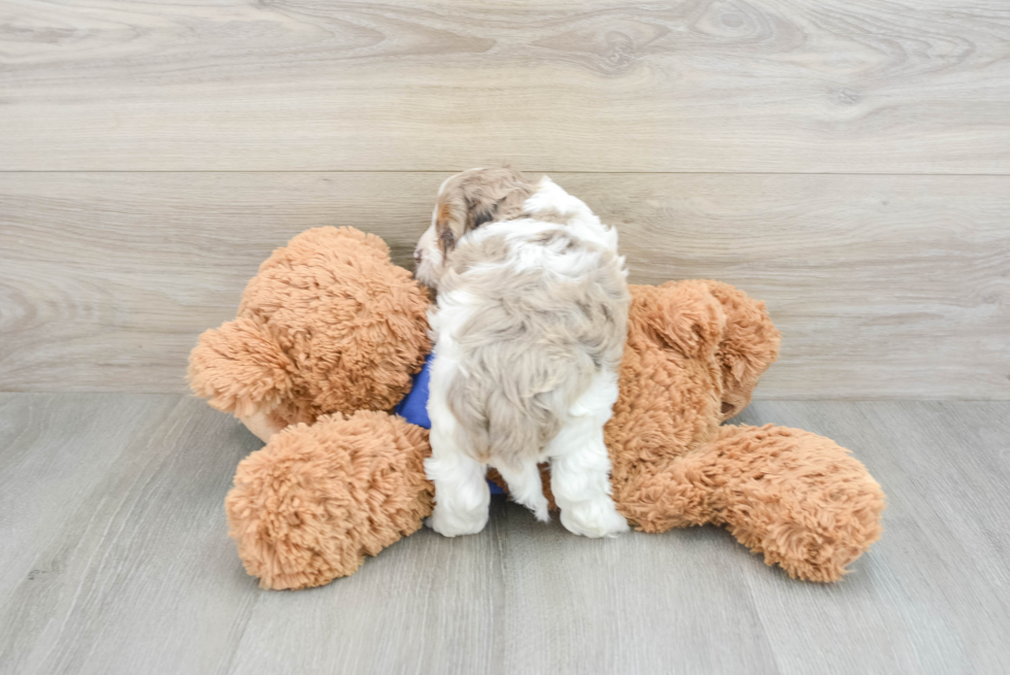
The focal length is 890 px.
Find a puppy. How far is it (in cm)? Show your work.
Position in the image: (523, 350)
Endpoints: (513, 171), (538, 517)
Apparent size = √((538 − 513)² + (517 − 171)²) = 347 px
Real size ≈ 22.4 cm
Depth = focal length × real size ÷ apparent size = 890 × 22.4 ÷ 347 = 57.5 cm
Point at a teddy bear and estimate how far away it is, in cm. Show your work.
Position in the image: (373, 459)
Endpoints: (193, 386), (878, 484)
Apparent size = √((878 − 193)² + (484 − 386)²) = 692 px
Real size ≈ 48.3 cm
Depth = focal length × real size ÷ apparent size = 890 × 48.3 ÷ 692 = 62.1 cm
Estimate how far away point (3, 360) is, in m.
0.793
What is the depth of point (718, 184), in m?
0.709
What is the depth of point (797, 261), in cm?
73.8
